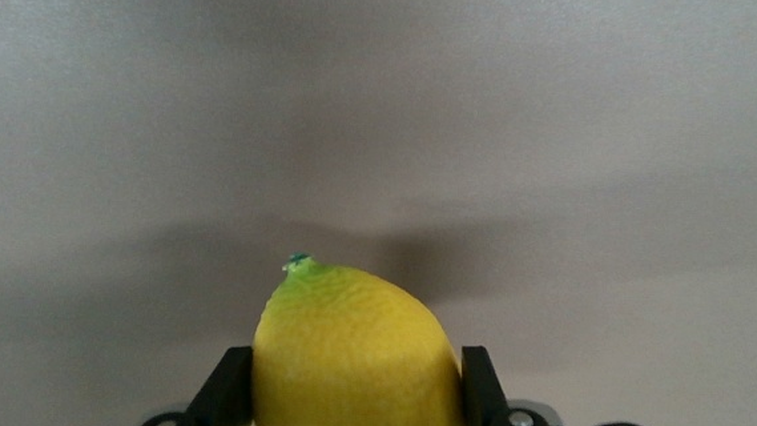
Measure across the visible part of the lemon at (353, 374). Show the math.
Real size ~ 5.6 cm
Endpoints: (253, 374), (458, 374)
Size in the image = 458 - 253 = 205 px
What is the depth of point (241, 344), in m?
0.226
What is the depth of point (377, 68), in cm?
18.4
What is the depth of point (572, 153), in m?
0.196
